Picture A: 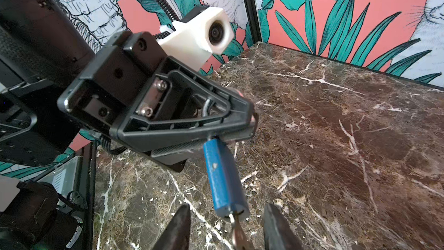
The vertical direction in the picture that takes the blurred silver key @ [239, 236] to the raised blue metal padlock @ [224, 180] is up.
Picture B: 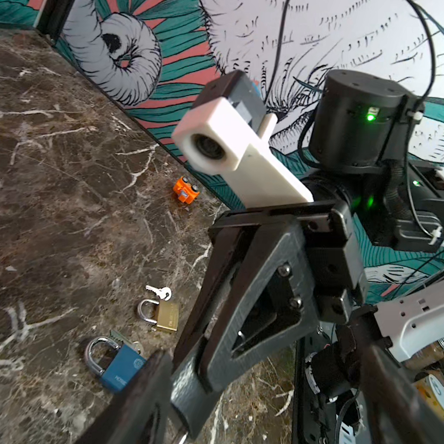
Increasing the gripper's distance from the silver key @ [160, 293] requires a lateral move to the right.
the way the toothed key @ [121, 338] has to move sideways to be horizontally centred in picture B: right.
